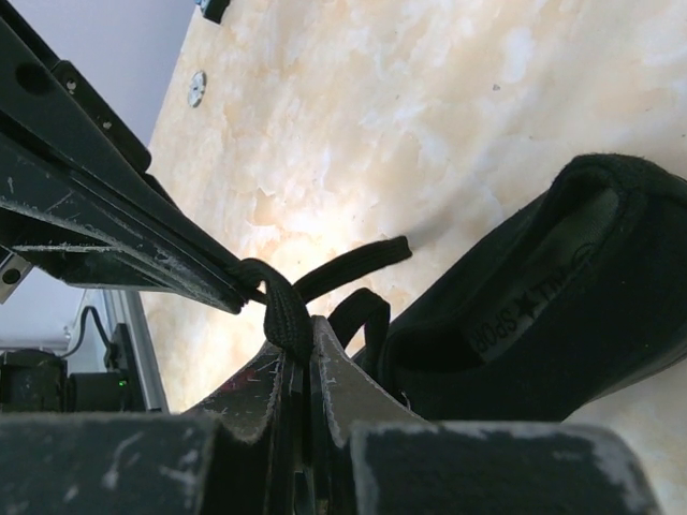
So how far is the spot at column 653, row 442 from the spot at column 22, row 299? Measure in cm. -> Roughly 86.6cm in a straight line.
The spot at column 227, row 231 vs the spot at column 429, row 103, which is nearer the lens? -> the spot at column 429, row 103
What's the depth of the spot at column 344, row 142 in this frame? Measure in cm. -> Roughly 30.0cm from the viewpoint.
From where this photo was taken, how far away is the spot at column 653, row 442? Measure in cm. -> Estimated at 15.7cm.
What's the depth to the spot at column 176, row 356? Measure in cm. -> Looks like 46.3cm.
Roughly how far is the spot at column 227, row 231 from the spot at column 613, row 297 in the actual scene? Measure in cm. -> Approximately 33.7cm.
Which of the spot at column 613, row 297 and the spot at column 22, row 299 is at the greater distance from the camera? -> The spot at column 22, row 299, I'd say.
